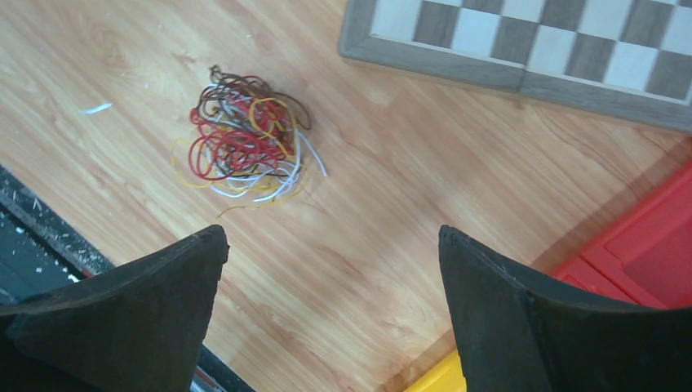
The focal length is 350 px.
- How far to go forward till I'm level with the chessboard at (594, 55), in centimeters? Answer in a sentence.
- Only counting the approach direction, the chessboard at (594, 55) is forward of the fingertip plane by 16 cm.
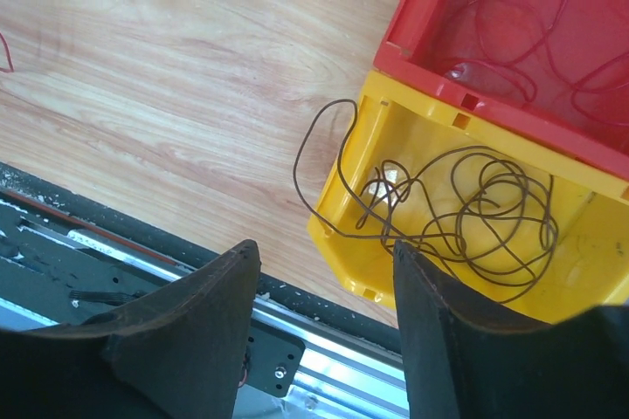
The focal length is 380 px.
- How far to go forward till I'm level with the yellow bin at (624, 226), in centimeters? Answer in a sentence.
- Only counting the approach direction, the yellow bin at (624, 226) is forward of the fingertip plane by 4 cm.
